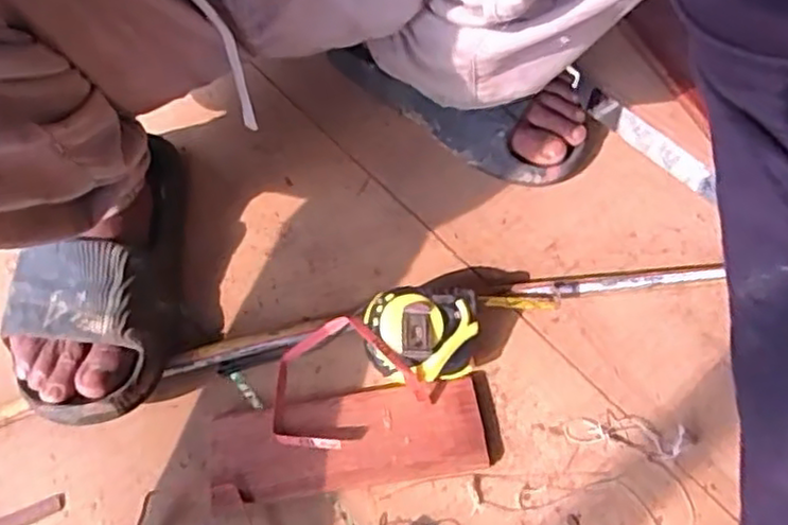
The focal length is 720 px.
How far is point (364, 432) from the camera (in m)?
0.490
